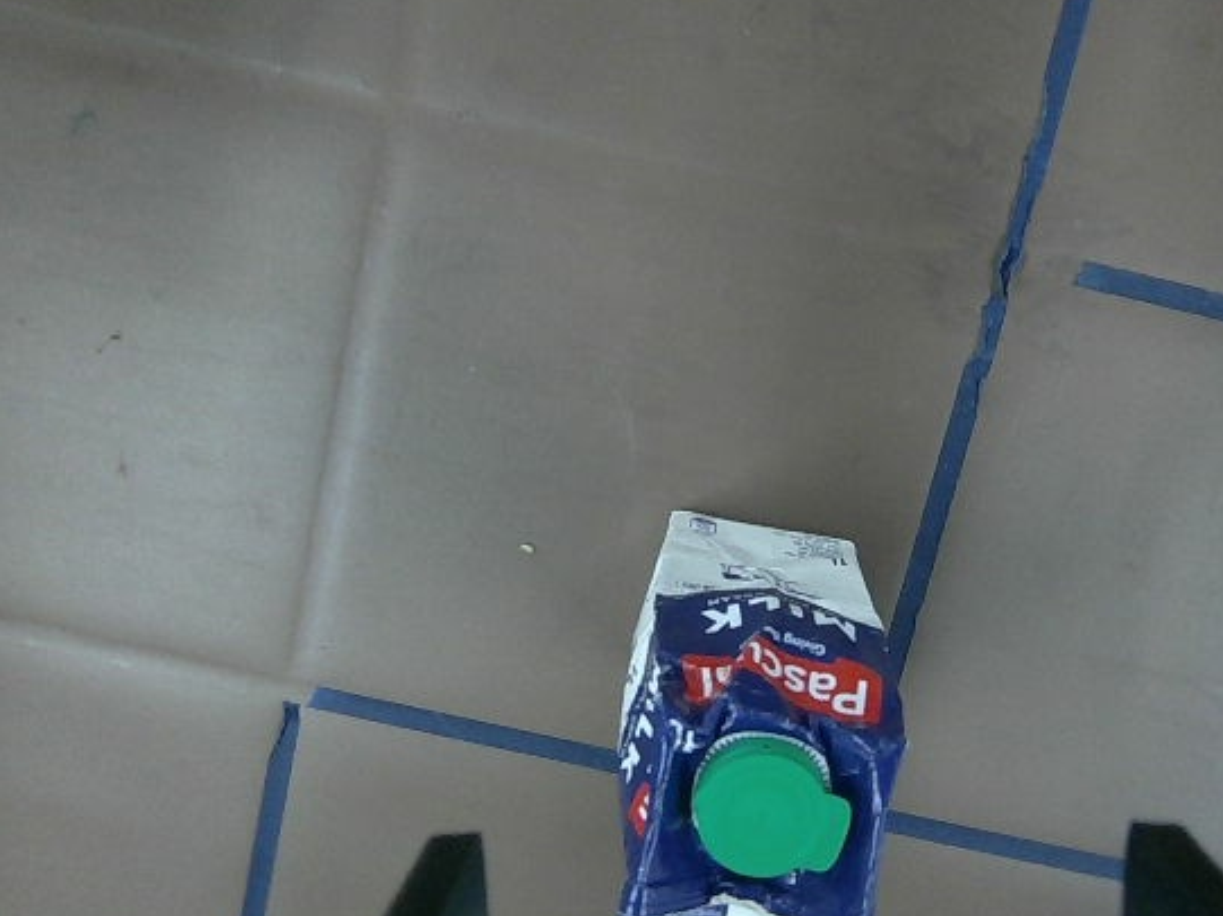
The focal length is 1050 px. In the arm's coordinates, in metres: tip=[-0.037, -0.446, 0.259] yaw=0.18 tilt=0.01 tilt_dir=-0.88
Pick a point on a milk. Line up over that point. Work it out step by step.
Milk: pixel (751, 815)
Going straight down, the gripper lands at: (767, 657)
Error right in the picture ≈ -0.006 m
Error up in the picture ≈ -0.027 m
Picture right, in the arm's axes = (cos(yaw), sin(yaw)) = (cos(0.18), sin(0.18)) = (0.984, 0.179)
Picture up, in the arm's axes = (-sin(yaw), cos(yaw)) = (-0.179, 0.984)
Move = error right × picture right + error up × picture up = -0.006 × (0.984, 0.179) + (-0.027) × (-0.179, 0.984) = (-0.001, -0.028) m
Goal = tip + move = (-0.037, -0.446) + (-0.001, -0.028) = (-0.038, -0.474) m
Length of the move = √((-0.001)² + (-0.028)²) = 0.028 m
Lined up already (within 0.02 m)? 0.028 ≥ 0.02, so no
